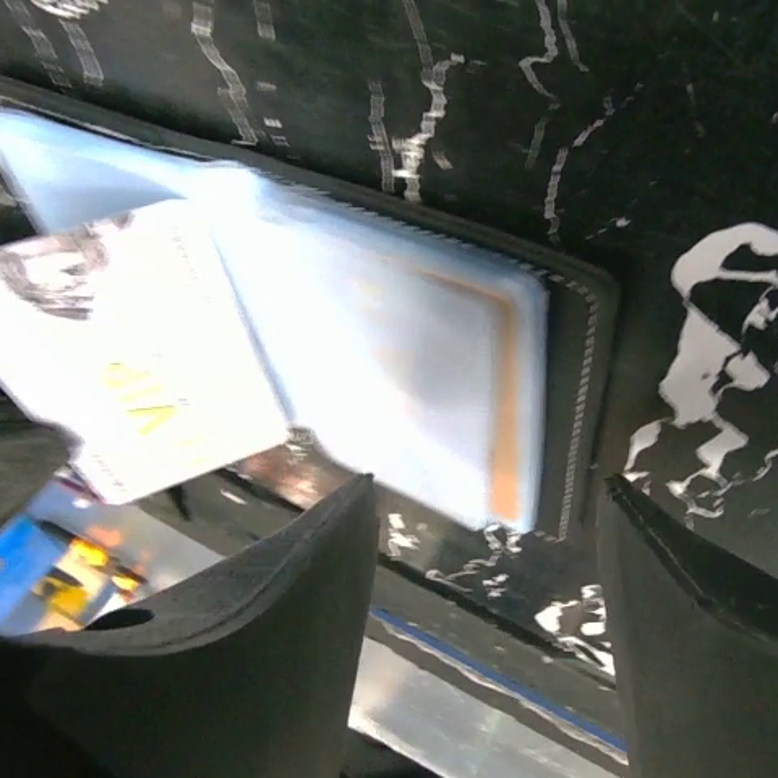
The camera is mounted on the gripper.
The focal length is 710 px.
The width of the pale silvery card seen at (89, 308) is 0.058 meters.
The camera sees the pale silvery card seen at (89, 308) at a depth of 0.153 meters.
